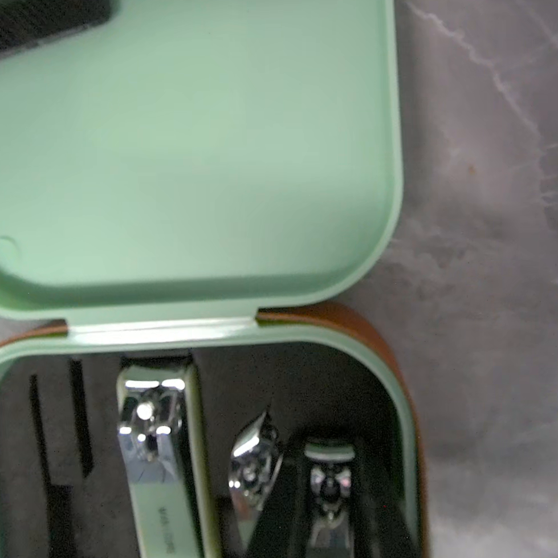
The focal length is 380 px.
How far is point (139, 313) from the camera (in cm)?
8.7
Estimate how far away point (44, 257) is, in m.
0.089
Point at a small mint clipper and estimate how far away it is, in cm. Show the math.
Pixel: (159, 431)
Opposite edges: (128, 483), (207, 472)
Size in pixels = sqrt((207 - 128)^2 + (483 - 472)^2) = 80 px
Physical size: about 2.0 cm
Distance = focal length * physical size / size in pixels = 380 * 2.0 / 80 = 9.5 cm
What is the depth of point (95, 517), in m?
0.104
